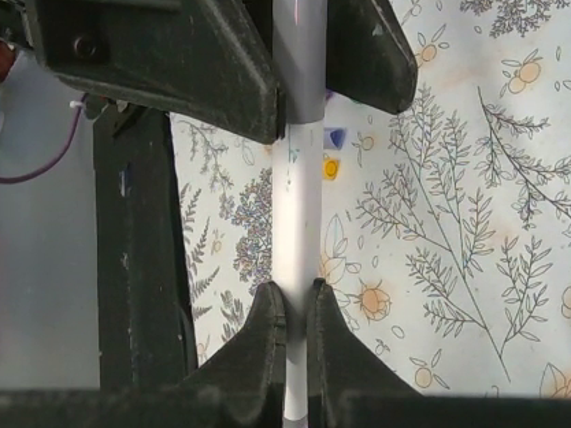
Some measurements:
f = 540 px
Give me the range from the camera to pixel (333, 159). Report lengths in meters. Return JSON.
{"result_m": 0.321}

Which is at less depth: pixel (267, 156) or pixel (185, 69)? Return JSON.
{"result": "pixel (185, 69)"}

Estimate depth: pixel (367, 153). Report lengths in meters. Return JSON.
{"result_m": 0.304}

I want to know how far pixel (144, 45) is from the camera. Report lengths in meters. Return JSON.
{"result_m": 0.136}

